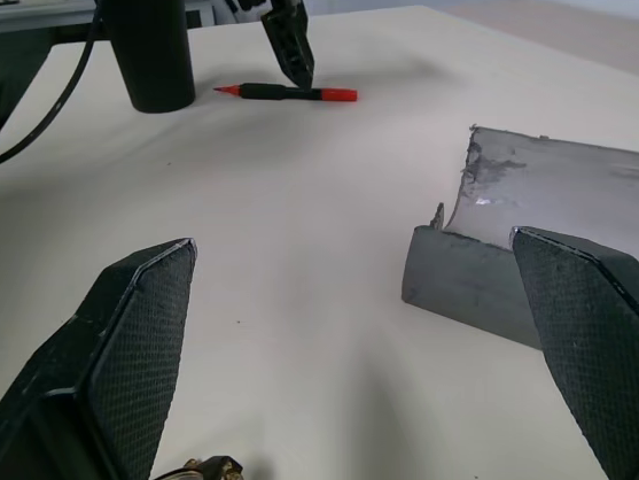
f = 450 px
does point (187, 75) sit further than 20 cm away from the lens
yep
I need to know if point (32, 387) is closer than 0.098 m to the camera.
yep
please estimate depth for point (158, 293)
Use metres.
0.079 m
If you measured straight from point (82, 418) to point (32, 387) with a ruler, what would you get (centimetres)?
0.7 cm
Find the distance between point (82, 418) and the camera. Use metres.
0.056 m
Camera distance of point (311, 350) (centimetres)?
19.3 cm
